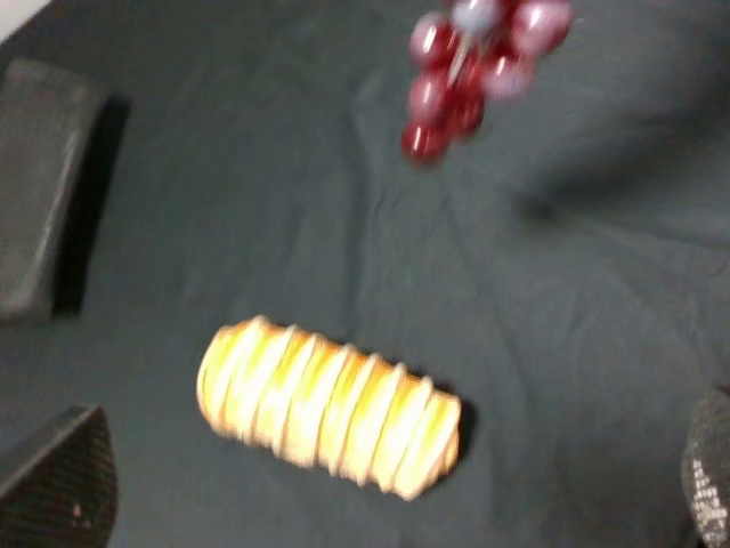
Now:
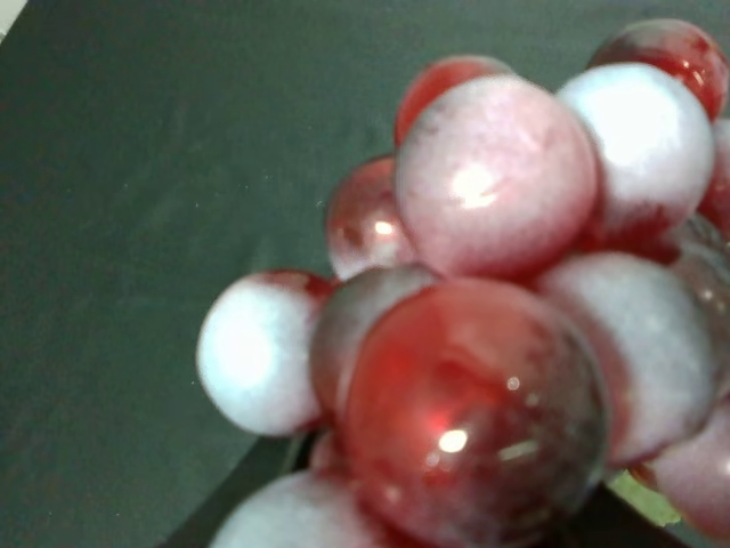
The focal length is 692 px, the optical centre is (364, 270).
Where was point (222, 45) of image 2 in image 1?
out of view
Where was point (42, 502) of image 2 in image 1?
[159, 202]
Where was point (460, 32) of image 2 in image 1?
out of view
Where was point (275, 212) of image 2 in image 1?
[390, 54]
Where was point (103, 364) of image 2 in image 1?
[228, 123]
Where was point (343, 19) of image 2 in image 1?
out of view
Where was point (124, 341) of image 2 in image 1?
[249, 112]
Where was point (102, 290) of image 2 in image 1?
[240, 71]
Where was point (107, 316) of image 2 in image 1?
[239, 91]
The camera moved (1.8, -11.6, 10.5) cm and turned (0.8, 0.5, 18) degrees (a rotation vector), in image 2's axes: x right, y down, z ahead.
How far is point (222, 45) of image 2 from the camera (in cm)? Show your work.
Same point in image 1: out of view, so can't triangulate
Depth by eye ≈ 47.5 cm
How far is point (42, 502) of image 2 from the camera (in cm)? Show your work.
Same point in image 1: (159, 202)
Lens distortion: small
With the camera's turn undone = (159, 202) rotated by (-0.8, -0.5, -18) degrees = (143, 279)
Shift in y = 279 - 502 = -223 px
Pixels from centre = 279 - 270 = 9 px
Depth = (focal length · move down - pixels from centre · move ahead) / shift = (692 · (-11.6) - 9 · 10.5) / (-223) = (-8027.2 - 94.5) / (-223) = -8121.7 / (-223) = 36.4 cm
